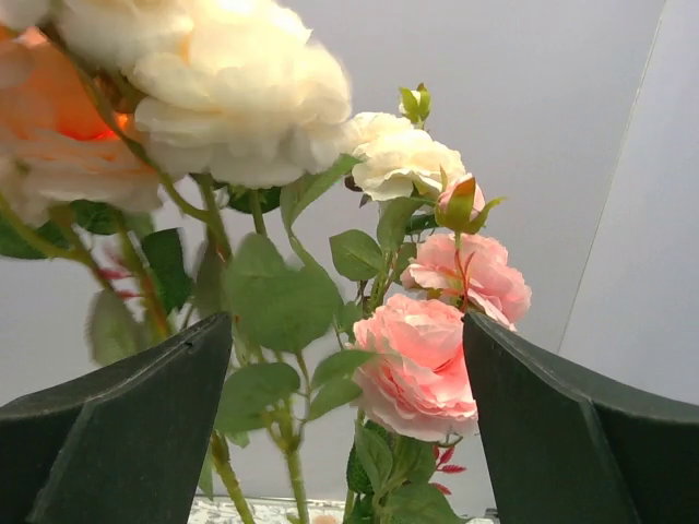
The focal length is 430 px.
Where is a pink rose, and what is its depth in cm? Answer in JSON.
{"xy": [416, 388], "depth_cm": 18.8}
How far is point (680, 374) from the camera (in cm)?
41.4
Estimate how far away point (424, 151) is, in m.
0.276
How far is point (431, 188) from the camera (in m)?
0.270
